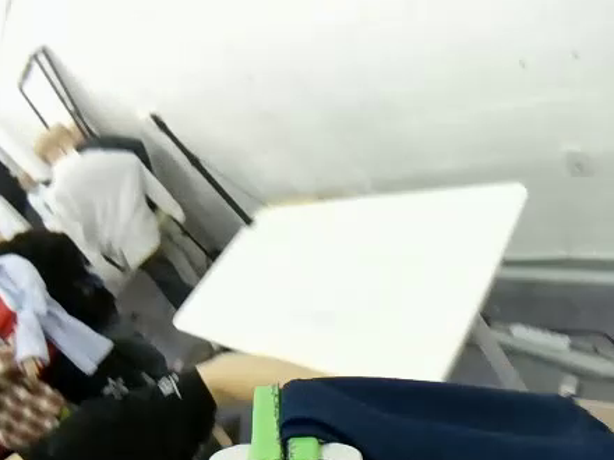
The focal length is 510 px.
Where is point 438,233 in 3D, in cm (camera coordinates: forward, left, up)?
(114.5, -30.5, -0.5)

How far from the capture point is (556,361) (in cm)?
144.2

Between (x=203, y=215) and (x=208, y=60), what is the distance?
148.1 cm

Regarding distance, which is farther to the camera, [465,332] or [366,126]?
[366,126]

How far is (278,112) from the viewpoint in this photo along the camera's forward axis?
84.87 inches

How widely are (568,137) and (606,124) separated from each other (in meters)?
0.141

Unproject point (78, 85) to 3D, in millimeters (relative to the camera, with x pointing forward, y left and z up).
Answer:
(3013, 1483, 971)

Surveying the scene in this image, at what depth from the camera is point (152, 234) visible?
301.8cm

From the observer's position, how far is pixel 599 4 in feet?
3.528

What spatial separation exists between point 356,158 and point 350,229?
0.766 m

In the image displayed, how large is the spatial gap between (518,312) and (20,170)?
5864 mm

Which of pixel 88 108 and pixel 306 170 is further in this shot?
pixel 88 108

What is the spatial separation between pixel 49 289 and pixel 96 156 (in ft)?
2.885

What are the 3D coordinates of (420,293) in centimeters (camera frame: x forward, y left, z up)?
(103.7, -23.9, -13.1)

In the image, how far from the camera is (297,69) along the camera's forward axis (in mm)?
1901

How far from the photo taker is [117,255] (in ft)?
9.532

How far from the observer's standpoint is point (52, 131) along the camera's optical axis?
2.922 metres

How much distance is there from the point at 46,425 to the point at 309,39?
1.900 metres

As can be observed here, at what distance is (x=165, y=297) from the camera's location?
366.5 centimetres

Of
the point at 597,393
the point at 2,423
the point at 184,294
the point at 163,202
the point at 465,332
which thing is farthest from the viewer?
the point at 184,294

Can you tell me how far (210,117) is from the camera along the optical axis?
248.4cm

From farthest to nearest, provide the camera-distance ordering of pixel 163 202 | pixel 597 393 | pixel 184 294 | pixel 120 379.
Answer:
pixel 184 294, pixel 163 202, pixel 120 379, pixel 597 393
